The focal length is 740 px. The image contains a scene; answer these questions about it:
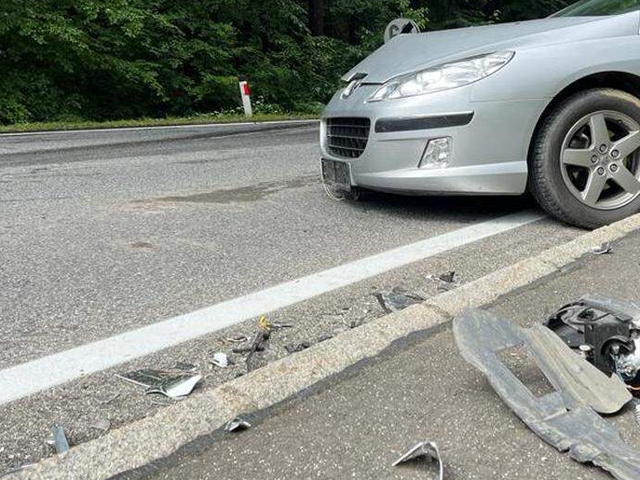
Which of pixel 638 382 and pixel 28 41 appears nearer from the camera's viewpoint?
pixel 638 382

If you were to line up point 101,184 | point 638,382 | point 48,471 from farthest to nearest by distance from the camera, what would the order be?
point 101,184, point 638,382, point 48,471

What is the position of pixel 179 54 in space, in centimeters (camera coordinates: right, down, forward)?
(-298, -396, 1589)

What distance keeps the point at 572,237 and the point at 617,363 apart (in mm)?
1778

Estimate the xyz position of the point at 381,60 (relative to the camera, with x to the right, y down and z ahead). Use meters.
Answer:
(0.38, -1.12, 4.53)

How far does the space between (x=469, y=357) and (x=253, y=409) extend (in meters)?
0.62

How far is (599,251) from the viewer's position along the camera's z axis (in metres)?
3.33

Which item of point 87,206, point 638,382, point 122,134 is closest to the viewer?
point 638,382

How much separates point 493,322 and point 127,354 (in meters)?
1.16

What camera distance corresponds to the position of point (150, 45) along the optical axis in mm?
15525

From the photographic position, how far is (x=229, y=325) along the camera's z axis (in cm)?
262

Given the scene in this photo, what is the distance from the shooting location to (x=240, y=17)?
57.6ft

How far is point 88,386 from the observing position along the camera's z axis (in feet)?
7.11

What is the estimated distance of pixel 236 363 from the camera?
7.61ft

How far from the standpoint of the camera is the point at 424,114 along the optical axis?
3.89 meters

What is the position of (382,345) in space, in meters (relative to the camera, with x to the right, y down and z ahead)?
(0.20, 0.33, 2.31)

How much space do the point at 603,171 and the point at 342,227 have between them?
1.47m

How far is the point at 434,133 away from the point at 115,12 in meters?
12.4

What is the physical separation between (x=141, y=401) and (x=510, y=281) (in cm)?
152

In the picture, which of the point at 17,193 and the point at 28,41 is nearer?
the point at 17,193

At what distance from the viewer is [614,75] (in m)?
3.94

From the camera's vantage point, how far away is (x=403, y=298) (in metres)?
2.88

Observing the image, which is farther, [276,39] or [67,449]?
[276,39]
